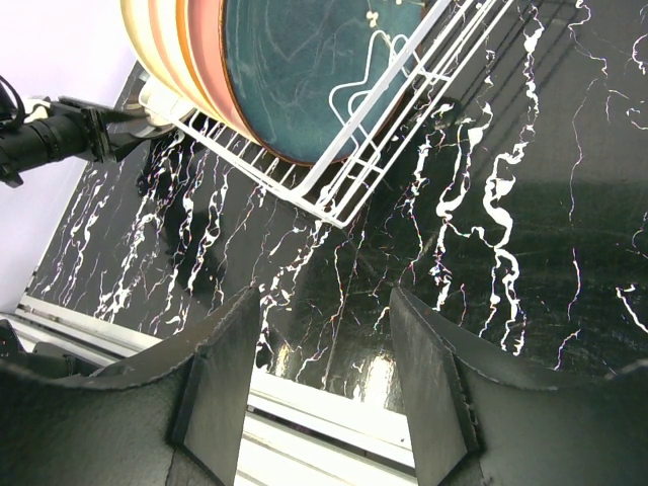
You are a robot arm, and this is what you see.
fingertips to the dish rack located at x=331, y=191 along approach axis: 229 millimetres
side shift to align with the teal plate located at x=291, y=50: left: 26 millimetres
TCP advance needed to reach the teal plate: 237 millimetres
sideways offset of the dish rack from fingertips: right: 6 millimetres
